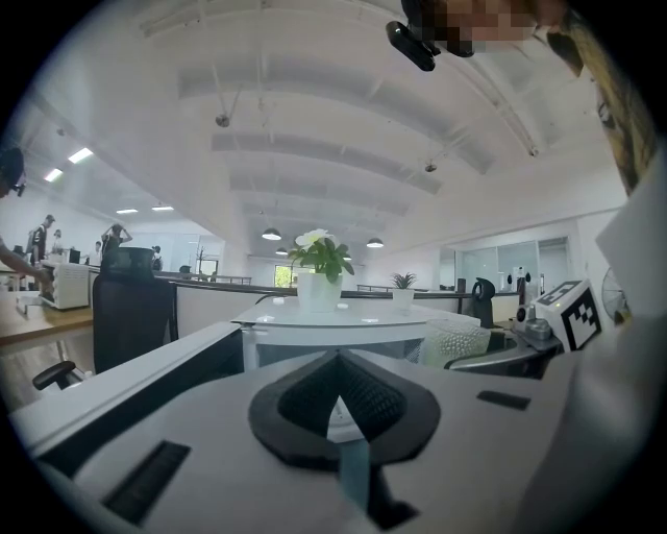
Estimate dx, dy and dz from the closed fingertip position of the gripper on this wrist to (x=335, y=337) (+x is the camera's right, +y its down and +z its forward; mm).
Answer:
(-8, 42, 95)

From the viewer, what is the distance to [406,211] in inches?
173.52

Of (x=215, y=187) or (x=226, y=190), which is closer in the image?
(x=215, y=187)

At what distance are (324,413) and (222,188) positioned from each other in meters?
5.023

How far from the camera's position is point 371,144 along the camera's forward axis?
99.66 inches

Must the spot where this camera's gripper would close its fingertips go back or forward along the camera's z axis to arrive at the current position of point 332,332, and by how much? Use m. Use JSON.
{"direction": "forward", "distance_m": 0.095}

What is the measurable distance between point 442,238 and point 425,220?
2.341 feet

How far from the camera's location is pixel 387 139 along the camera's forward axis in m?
2.331

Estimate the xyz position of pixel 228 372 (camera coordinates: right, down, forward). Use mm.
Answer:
(-109, 108, 125)

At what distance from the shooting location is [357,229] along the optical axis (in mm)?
5216

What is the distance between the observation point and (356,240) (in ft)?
18.746

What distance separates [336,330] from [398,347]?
0.663 ft

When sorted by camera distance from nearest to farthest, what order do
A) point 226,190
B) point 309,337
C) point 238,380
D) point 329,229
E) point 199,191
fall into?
point 238,380 → point 309,337 → point 199,191 → point 226,190 → point 329,229

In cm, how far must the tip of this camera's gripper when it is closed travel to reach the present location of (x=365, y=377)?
3.7

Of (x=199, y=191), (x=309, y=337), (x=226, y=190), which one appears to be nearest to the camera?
(x=309, y=337)

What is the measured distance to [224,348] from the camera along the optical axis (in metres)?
0.123

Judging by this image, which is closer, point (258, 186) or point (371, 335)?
point (371, 335)

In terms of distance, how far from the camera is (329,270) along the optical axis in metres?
0.256

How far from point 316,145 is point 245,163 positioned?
1714 millimetres

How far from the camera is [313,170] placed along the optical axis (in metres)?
3.298

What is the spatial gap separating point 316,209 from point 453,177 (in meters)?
3.689

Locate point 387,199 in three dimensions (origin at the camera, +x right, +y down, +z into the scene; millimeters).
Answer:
(1457, -1907, 4046)

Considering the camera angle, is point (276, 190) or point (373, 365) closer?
point (373, 365)

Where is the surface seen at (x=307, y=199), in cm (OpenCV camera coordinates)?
(-74.3, -190.2, 411.8)

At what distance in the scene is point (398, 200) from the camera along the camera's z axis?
4.031m

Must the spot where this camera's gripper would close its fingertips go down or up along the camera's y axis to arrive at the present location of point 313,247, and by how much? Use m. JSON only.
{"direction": "up", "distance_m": 0.088}

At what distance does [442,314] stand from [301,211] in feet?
15.791
